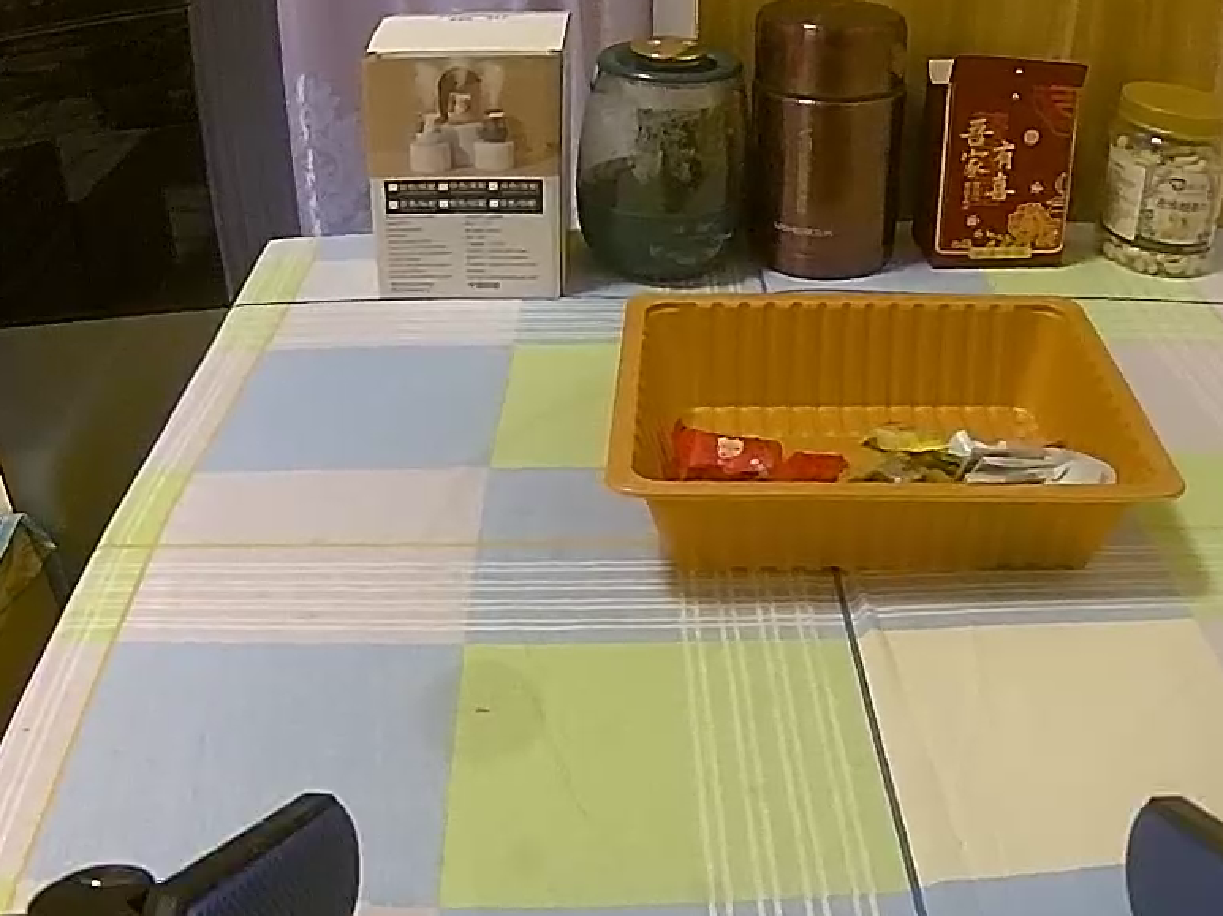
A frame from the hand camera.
Depth-wise, which is further back, the black appliance at pixel x=84, y=56 or the white box at pixel x=462, y=98?
the black appliance
I'd like to know the width of the orange plastic tray.
27.3 cm
Could you figure out which of the orange plastic tray and the small jar at pixel x=1166, y=141 is farther away?
the small jar
Please tell me the depth of the brown canister as seen from the camera.
77.9 cm
